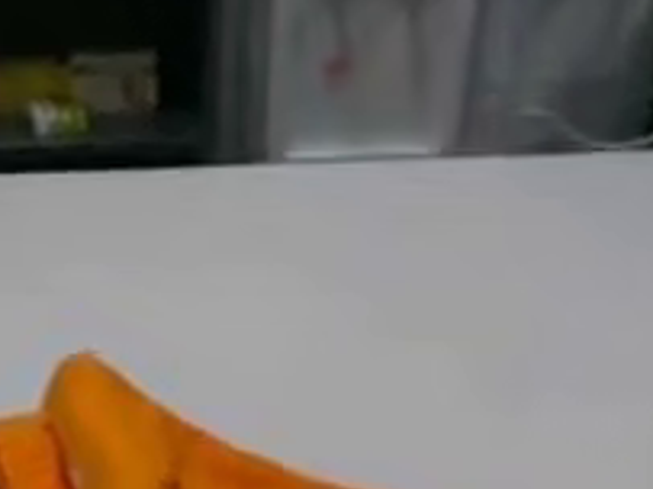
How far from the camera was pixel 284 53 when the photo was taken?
1588mm

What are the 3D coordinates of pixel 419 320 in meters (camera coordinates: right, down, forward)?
(0.037, 0.033, 0.471)

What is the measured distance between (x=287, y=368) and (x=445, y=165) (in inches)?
9.96

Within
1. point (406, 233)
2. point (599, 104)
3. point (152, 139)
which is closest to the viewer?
point (406, 233)

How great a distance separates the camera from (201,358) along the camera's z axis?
1.403 ft

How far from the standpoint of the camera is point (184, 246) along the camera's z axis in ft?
1.721

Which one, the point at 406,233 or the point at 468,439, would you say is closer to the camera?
the point at 468,439

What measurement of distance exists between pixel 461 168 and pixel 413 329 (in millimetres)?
199

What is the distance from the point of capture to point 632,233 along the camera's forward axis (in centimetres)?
57.2

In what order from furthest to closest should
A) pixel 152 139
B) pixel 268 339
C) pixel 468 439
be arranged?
1. pixel 152 139
2. pixel 268 339
3. pixel 468 439

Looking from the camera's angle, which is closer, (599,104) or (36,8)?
(36,8)

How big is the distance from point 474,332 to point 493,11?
62.87 inches

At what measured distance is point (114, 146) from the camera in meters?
1.650

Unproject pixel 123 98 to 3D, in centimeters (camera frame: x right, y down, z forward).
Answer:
(-34.0, -24.5, 178.0)

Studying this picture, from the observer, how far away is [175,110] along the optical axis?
1.791m

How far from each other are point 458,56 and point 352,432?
1332 millimetres

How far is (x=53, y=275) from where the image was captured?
48.5 centimetres

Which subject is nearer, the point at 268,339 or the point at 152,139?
the point at 268,339

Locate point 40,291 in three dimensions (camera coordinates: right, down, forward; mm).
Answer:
(-130, 20, 471)

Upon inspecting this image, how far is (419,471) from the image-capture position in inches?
14.62

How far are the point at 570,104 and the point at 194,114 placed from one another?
72.9 cm

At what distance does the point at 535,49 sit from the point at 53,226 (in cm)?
163.5

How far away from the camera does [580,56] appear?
6.834ft
